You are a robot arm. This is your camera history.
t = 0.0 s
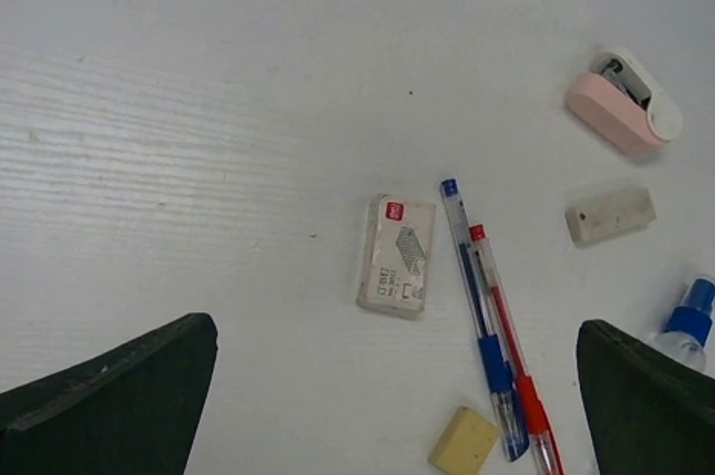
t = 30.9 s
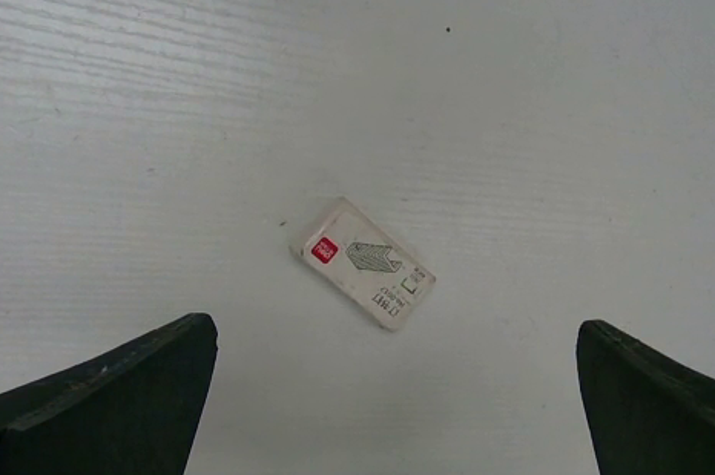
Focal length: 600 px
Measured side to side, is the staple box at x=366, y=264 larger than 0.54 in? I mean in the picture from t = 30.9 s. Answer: Yep
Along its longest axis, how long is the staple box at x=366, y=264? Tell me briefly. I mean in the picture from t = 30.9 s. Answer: The actual length of the staple box at x=366, y=264 is close to 2.2 in.
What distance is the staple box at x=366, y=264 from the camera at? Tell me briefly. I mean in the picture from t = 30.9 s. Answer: The distance between the lens and the staple box at x=366, y=264 is 9.6 in.
